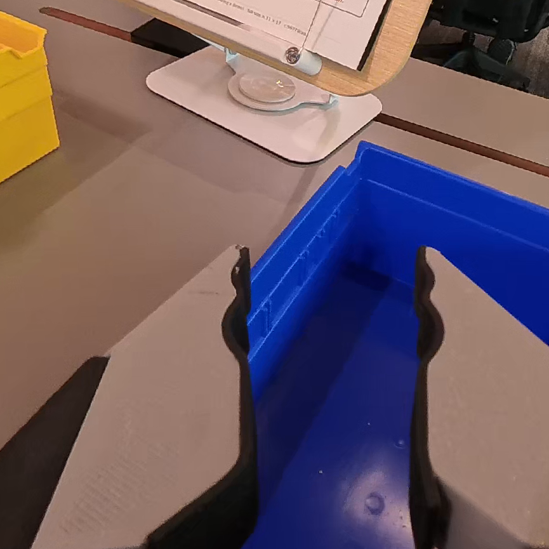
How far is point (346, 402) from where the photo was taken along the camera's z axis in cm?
32.8

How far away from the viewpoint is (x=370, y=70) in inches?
15.38

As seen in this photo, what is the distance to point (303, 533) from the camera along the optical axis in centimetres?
27.4

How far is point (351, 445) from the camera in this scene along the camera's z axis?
308mm

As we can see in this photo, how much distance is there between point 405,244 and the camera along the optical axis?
381 millimetres

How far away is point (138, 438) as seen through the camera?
0.257ft

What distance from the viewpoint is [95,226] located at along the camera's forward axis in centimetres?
43.3

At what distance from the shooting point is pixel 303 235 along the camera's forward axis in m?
0.306

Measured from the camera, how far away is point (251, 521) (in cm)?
7.8
